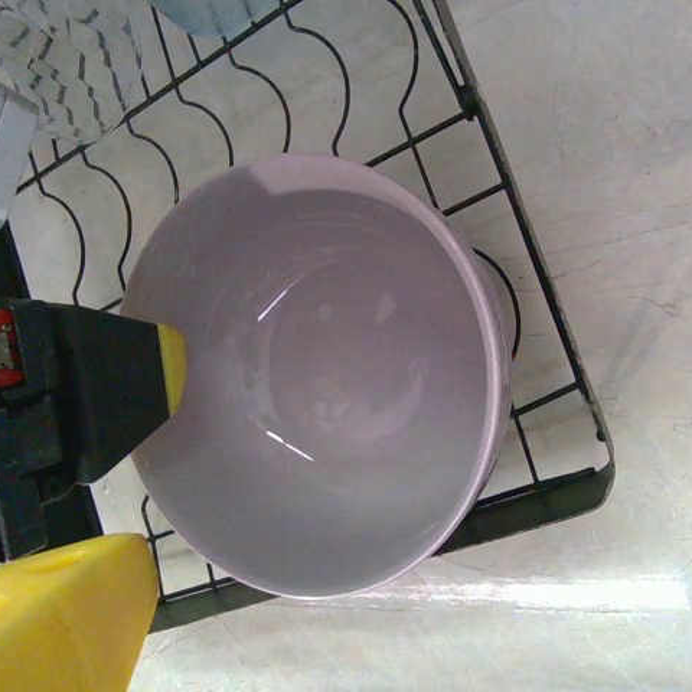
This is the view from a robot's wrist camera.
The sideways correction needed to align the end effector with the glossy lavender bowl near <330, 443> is 0.044 m to the left.
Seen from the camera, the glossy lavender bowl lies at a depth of 0.256 m.
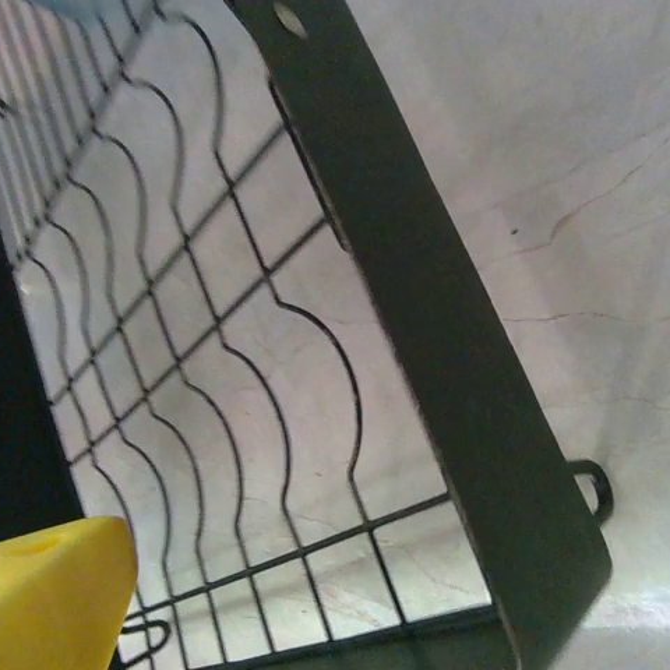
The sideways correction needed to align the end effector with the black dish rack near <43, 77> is 0.221 m to the left.
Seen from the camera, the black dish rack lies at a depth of 0.337 m.
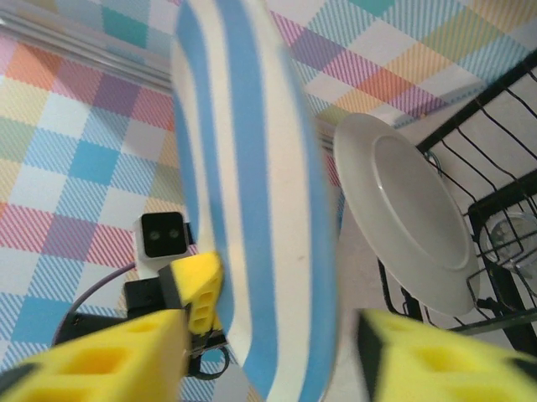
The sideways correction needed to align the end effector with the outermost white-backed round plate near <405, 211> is 0.109 m to the right.
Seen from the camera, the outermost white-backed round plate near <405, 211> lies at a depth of 0.258 m.
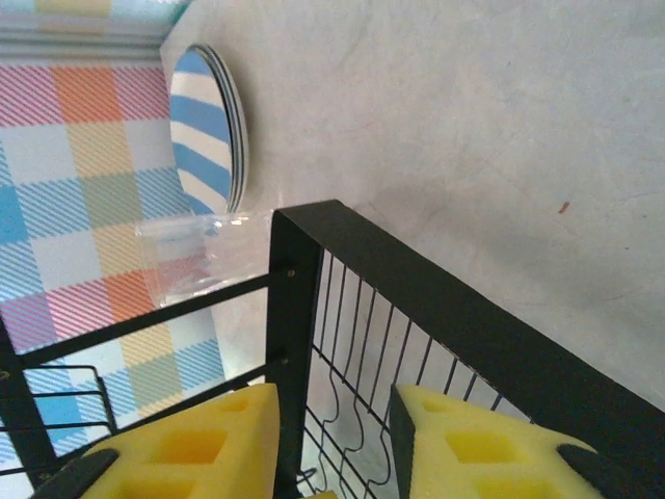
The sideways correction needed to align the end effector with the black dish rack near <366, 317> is 0.030 m to the right.
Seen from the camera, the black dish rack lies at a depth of 0.344 m.
